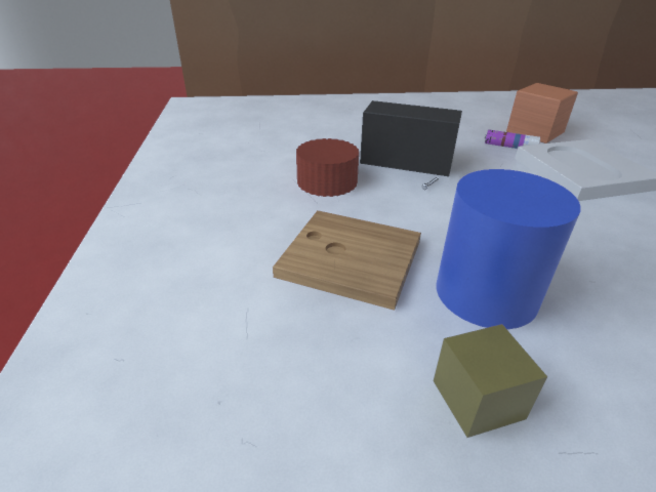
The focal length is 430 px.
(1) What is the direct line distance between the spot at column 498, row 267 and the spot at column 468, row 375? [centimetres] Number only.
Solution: 6.3
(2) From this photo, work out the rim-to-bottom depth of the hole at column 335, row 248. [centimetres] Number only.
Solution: 0.3
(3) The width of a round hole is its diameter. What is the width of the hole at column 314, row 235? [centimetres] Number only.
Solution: 1.0
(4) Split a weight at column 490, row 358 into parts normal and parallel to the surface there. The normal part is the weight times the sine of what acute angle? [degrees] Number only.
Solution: 90
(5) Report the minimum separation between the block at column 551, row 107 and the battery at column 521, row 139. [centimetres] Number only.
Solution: 1.9
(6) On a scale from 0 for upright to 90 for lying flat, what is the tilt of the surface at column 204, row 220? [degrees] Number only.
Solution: 90
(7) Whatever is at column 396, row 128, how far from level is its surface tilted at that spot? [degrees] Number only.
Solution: 90
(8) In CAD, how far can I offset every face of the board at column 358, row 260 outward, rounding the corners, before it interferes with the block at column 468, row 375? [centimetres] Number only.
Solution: 4.9
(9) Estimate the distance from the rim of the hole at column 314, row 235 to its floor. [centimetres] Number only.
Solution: 0.4
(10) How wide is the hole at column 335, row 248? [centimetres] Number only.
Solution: 1.3
